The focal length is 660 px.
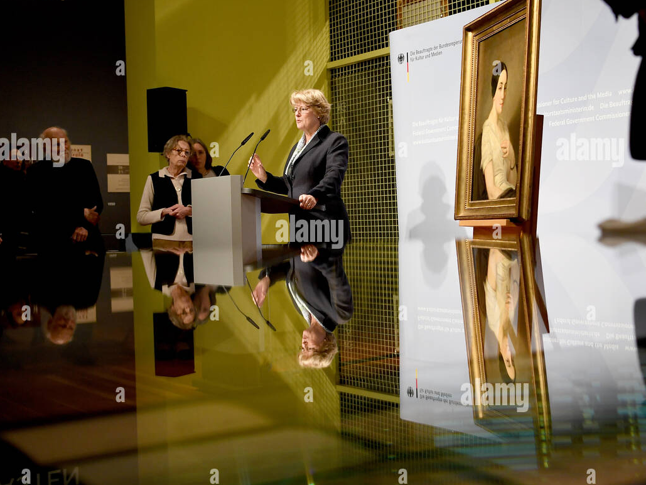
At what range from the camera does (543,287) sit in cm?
219

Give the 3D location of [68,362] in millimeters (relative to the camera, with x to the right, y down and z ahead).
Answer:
(-473, 223, 1208)

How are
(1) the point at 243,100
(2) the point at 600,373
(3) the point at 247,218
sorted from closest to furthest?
(2) the point at 600,373, (3) the point at 247,218, (1) the point at 243,100

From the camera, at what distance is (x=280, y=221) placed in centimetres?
803

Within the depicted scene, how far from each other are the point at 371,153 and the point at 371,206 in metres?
0.59

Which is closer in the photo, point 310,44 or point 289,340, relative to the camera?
point 289,340

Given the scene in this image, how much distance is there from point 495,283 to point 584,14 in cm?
368

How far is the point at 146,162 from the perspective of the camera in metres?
7.24

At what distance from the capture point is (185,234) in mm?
5493

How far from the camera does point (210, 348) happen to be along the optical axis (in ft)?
4.44

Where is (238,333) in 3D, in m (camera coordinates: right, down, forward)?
(-0.20, 0.22, 1.55)

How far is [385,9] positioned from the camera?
7235 millimetres

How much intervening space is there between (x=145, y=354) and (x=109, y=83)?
6.64m

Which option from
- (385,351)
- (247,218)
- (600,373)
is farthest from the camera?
(247,218)

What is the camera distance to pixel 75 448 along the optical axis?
720mm

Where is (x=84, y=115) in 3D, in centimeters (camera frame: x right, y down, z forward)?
(-259, -137, 715)

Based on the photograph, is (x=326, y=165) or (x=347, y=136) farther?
(x=347, y=136)

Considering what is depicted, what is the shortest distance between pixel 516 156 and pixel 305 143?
1.34m

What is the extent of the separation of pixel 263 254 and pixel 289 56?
13.1 feet

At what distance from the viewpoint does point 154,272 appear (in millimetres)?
3401

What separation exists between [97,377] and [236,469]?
520 mm

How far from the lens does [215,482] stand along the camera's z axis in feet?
2.06

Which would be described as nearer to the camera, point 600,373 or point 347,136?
point 600,373
